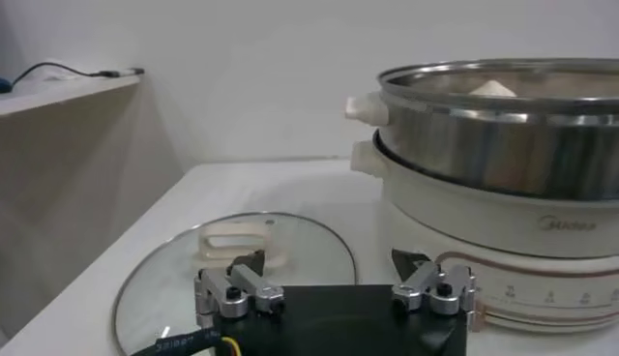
From where this photo was taken, how far away is the spot at pixel (x=598, y=252)? Answer in a sentence. The camera sees the spot at pixel (x=598, y=252) at a depth of 24.7 cm.
Checking: how far is the spot at pixel (x=191, y=136) from my camera right now? Answer in a sentence. The range from the camera to the spot at pixel (x=191, y=136) is 72.9 cm.
What's the straight distance from the spot at pixel (x=598, y=252) over to the spot at pixel (x=191, y=136)? Answer in a sentence. A string stretched from the spot at pixel (x=598, y=252) to the spot at pixel (x=191, y=136) would measure 71.3 cm.
Along the viewing direction, how far away is the spot at pixel (x=187, y=277)? Answer in a sentence. In camera coordinates, the spot at pixel (x=187, y=277) has a depth of 39.2 cm.
